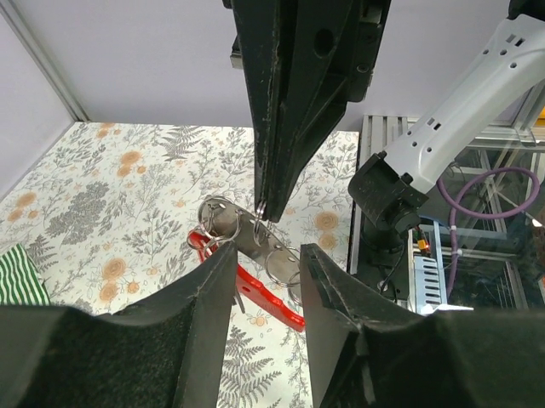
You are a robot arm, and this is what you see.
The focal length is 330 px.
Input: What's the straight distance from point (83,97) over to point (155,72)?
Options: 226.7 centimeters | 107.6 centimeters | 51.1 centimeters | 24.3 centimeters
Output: 24.3 centimeters
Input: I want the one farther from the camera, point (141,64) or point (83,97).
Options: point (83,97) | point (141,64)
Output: point (83,97)
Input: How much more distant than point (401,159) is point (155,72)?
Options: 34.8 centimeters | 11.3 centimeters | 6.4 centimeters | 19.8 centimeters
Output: 34.8 centimeters
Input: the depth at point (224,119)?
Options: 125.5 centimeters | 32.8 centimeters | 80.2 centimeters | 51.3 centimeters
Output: 80.2 centimeters
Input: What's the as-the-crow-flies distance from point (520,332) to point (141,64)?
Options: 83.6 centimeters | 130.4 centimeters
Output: 83.6 centimeters
